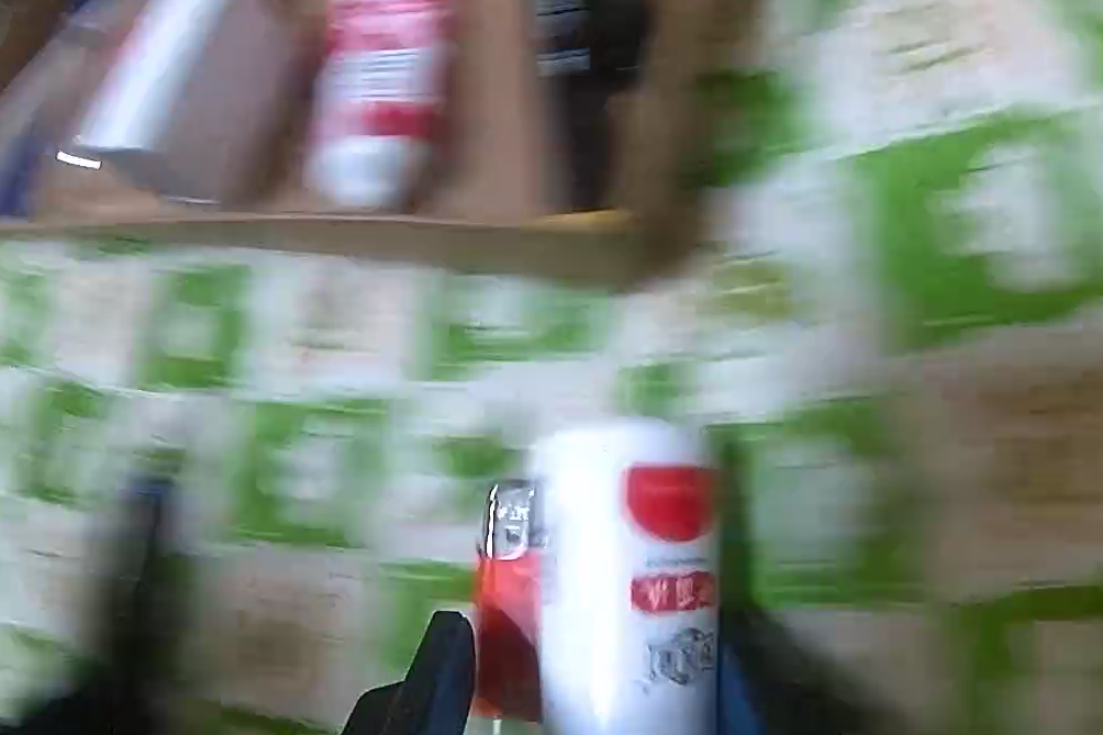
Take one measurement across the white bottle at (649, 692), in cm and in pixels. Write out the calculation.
True size ≈ 2.7 cm
Opposite edges: (541, 696), (713, 690)
Size in pixels = √((713 − 541)² + (696 − 690)²) = 172 px
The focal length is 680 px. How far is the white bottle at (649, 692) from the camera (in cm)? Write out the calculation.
Distance = focal length × true size ÷ size in pixels = 680 × 2.7 ÷ 172 = 10.7 cm
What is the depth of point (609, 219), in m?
0.11
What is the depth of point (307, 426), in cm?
14.8
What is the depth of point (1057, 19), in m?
0.08
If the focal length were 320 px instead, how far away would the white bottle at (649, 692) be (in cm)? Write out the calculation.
Distance = focal length × true size ÷ size in pixels = 320 × 2.7 ÷ 172 = 5.0 cm
